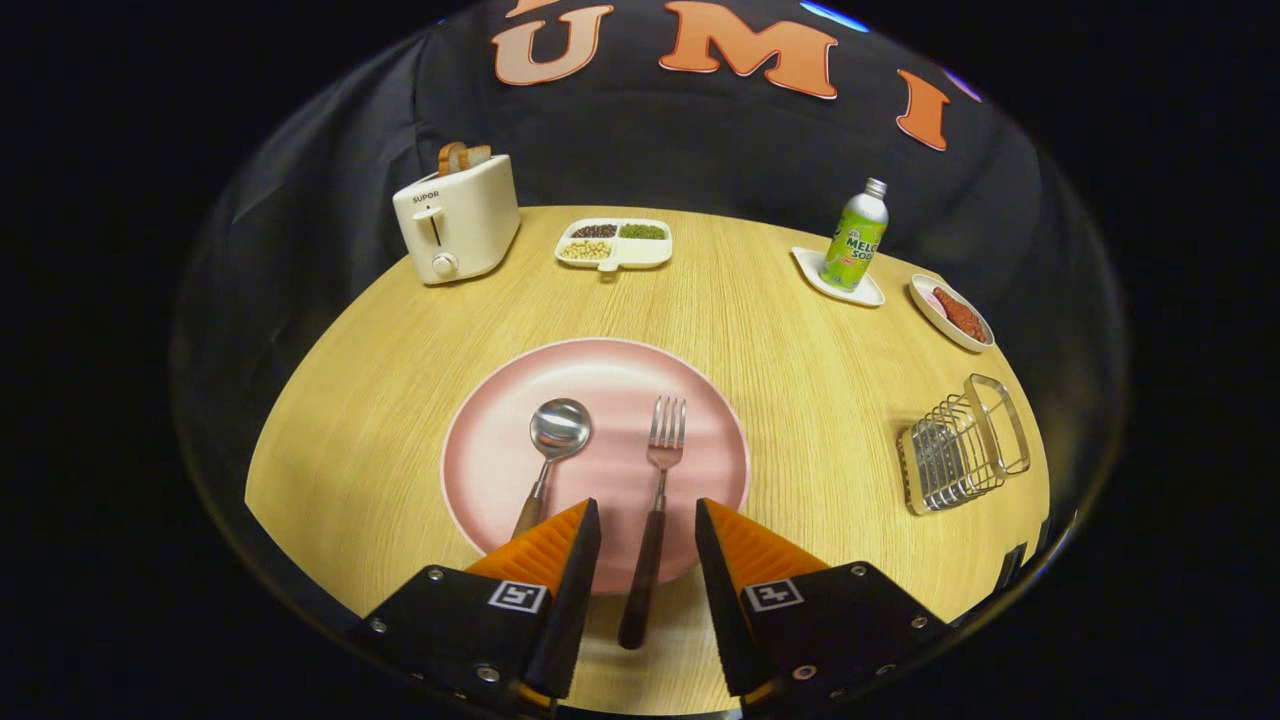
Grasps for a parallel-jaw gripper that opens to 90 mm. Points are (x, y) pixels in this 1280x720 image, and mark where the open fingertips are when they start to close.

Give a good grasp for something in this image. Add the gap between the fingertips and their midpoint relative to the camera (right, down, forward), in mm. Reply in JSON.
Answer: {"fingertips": [[517, 490], [564, 499]], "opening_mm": 32, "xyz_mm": [-69, 89, 189]}

